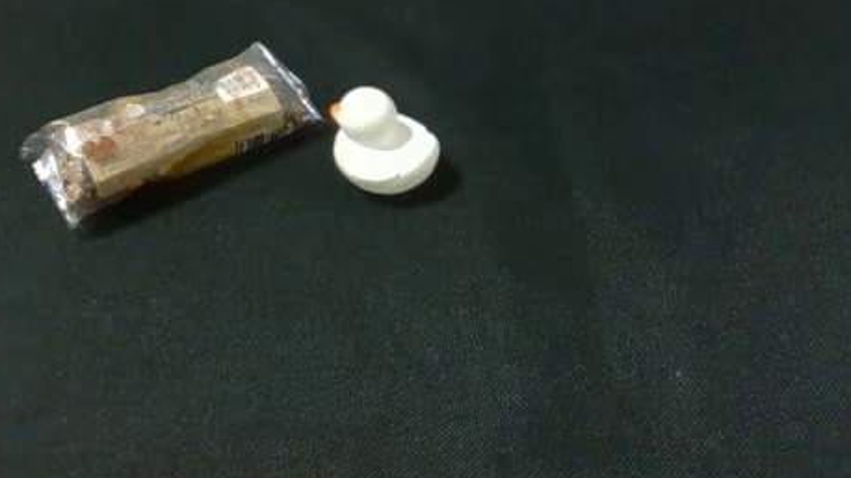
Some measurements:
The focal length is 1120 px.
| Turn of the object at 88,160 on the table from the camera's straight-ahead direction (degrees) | 50° |
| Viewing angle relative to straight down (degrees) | 42° |
